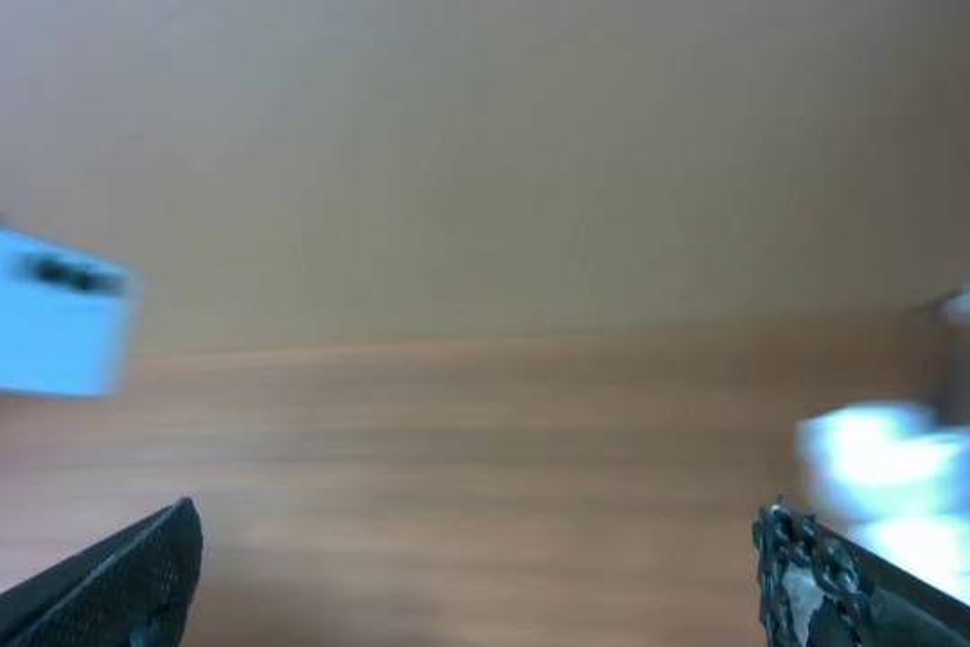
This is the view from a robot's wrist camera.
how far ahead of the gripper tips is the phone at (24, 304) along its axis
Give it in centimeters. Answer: 16.5
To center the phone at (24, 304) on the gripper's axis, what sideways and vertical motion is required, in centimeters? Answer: left: 20.6; down: 2.9
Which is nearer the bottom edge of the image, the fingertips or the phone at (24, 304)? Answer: the fingertips
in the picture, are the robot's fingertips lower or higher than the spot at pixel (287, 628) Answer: higher
